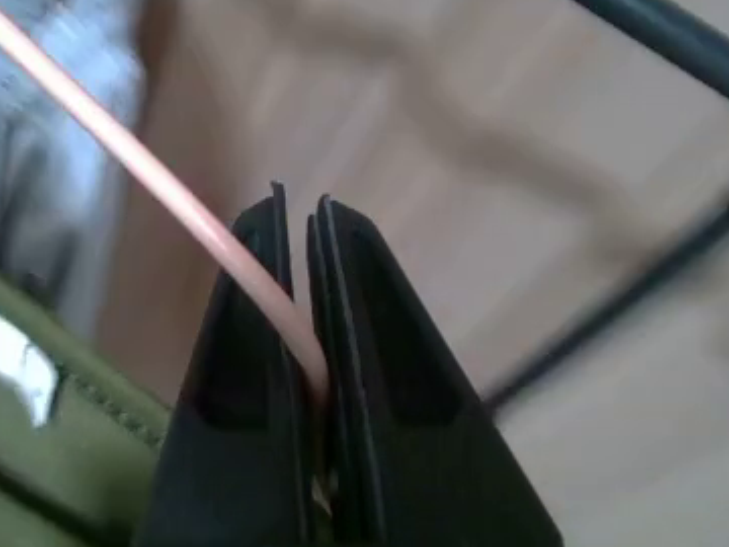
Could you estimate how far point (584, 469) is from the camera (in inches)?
37.66

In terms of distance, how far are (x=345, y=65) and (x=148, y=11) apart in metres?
0.189

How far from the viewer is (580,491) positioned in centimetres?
99.5

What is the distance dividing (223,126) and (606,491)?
0.729 m

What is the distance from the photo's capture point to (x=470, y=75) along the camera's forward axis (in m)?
0.585

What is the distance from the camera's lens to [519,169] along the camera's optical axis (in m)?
0.638

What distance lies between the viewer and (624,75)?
0.566 metres

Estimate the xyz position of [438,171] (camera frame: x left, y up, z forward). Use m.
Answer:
(-0.069, 0.098, 0.651)

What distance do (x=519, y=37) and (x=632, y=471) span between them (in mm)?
633

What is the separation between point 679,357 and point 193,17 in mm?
628

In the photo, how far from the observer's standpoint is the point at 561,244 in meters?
0.690

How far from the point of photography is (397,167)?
655mm

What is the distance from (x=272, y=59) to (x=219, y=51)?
0.168 ft

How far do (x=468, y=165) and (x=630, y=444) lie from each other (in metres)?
0.475

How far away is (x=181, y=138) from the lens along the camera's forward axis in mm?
670

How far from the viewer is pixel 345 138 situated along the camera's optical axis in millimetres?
643

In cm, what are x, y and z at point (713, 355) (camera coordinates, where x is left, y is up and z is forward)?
(-37.0, -8.8, 78.1)

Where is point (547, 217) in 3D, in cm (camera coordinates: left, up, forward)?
(-17.2, 5.3, 66.8)
